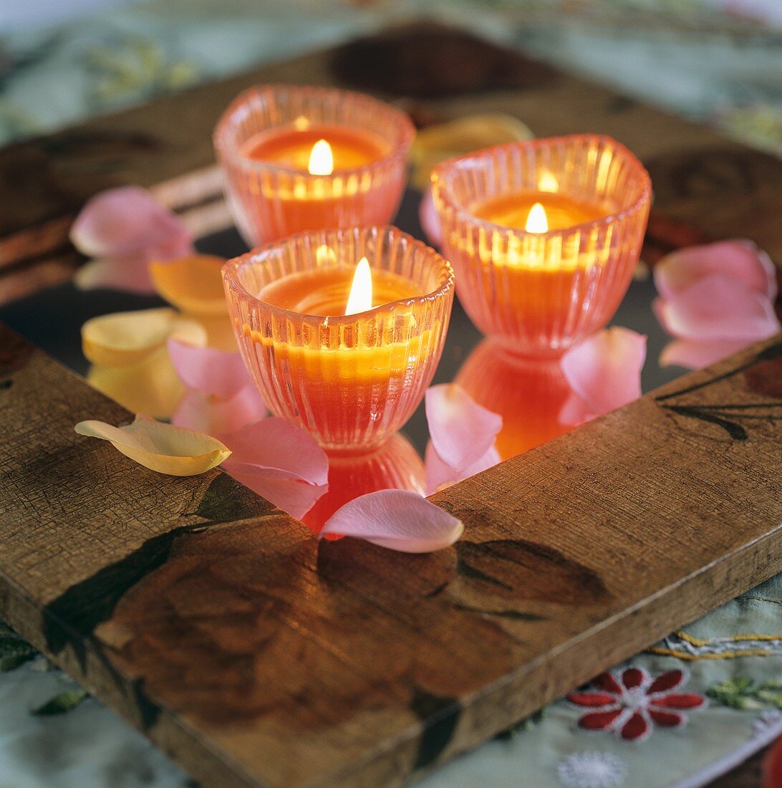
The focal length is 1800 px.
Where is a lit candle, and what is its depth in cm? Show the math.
Pixel: (341, 329)
Edge pixels: (238, 258), (424, 388)
Apparent size = √((424 - 238)² + (388 - 258)²) = 227 px
Actual size ≈ 6.9 cm
Depth = focal length · actual size / apparent size = 1800 · 6.9 / 227 = 54.7 cm
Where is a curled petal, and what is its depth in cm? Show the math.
Pixel: (160, 445)
Edge pixels: (76, 426), (223, 459)
Apparent size = √((223 - 76)² + (459 - 426)²) = 151 px
Actual size ≈ 4.4 cm
Depth = focal length · actual size / apparent size = 1800 · 4.4 / 151 = 52.5 cm
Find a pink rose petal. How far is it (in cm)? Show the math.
Pixel: (396, 521)
Edge pixels: (331, 515), (462, 529)
Apparent size = √((462 - 331)² + (529 - 515)²) = 132 px
Actual size ≈ 3.6 cm
Depth = focal length · actual size / apparent size = 1800 · 3.6 / 132 = 49.1 cm
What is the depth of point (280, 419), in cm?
54.8
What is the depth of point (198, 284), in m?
0.655
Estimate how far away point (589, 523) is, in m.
0.504
